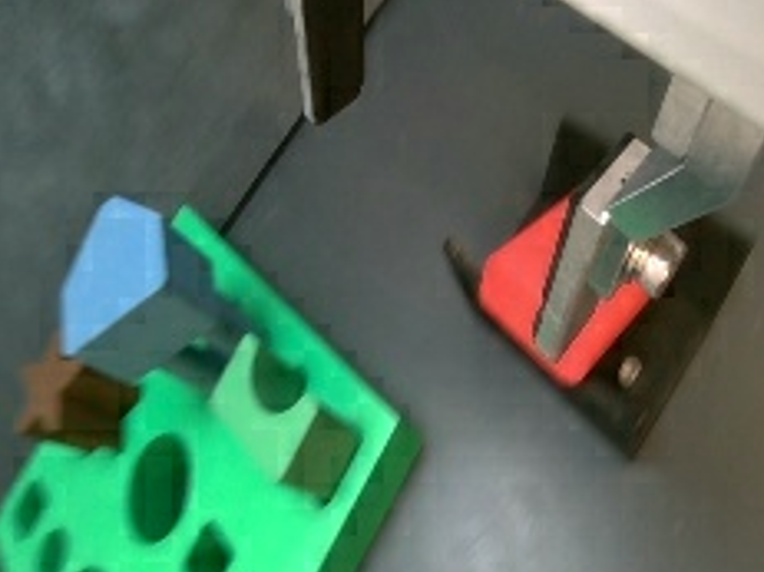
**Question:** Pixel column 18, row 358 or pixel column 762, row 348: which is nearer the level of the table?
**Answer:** pixel column 762, row 348

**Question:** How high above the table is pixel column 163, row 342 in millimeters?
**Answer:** 122 mm

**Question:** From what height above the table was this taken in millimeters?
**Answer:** 321 mm

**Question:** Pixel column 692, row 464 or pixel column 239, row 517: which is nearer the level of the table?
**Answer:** pixel column 692, row 464

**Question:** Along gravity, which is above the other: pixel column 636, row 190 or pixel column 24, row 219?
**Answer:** pixel column 636, row 190

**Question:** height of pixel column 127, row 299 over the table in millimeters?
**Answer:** 150 mm

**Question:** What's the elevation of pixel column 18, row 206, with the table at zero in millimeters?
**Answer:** 98 mm

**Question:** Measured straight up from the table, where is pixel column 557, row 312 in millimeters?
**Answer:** 198 mm

